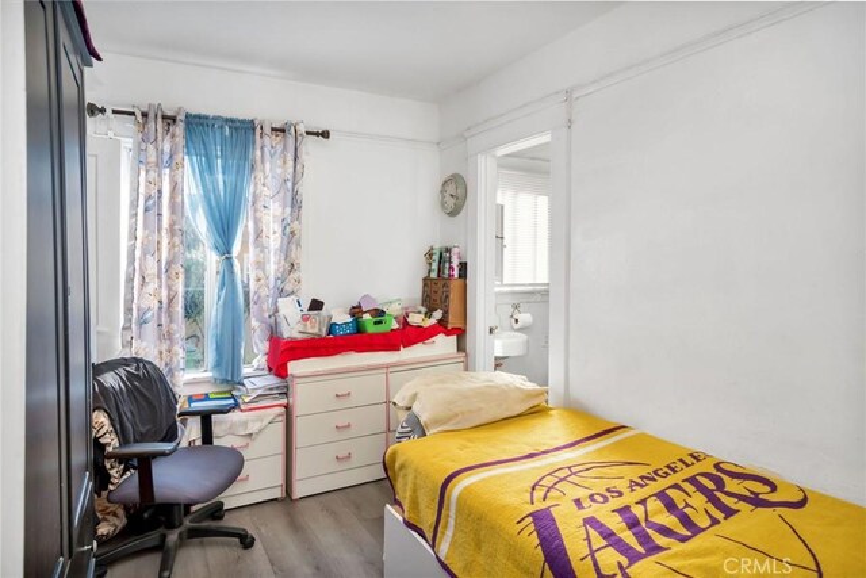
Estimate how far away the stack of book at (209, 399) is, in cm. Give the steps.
Endpoints: (187, 399), (237, 400)
True size ≈ 29.4 cm
Apparent size = √((237 - 187)² + (400 - 399)²) = 50 px
Focal length ≈ 500 px
Distance = focal length · true size / apparent size = 500 · 29.4 / 50 = 294.0 cm
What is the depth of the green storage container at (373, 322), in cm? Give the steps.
Endpoints: (356, 324), (393, 323)
True size ≈ 25.5 cm
Apparent size = √((393 - 356)² + (324 - 323)²) = 37 px
Distance = focal length · true size / apparent size = 500 · 25.5 / 37 = 344.6 cm
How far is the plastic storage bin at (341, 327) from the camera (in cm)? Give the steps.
Endpoints: (328, 329), (357, 325)
True size ≈ 19.6 cm
Apparent size = √((357 - 328)² + (329 - 325)²) = 29 px
Distance = focal length · true size / apparent size = 500 · 19.6 / 29 = 337.9 cm
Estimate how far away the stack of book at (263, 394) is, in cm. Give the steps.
Endpoints: (234, 391), (287, 391)
True size ≈ 33.4 cm
Apparent size = 287 - 234 = 53 px
Distance = focal length · true size / apparent size = 500 · 33.4 / 53 = 315.1 cm
